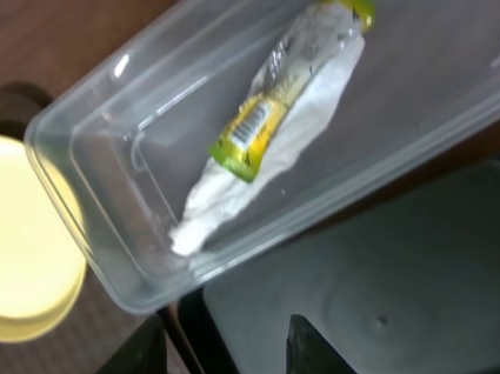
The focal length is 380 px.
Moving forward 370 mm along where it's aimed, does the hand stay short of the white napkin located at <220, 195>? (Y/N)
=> N
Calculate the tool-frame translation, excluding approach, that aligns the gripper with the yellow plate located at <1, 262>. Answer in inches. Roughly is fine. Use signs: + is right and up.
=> (-8, -5)
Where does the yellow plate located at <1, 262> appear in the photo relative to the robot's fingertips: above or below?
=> above
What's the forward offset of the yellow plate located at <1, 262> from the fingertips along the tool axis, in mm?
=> 232
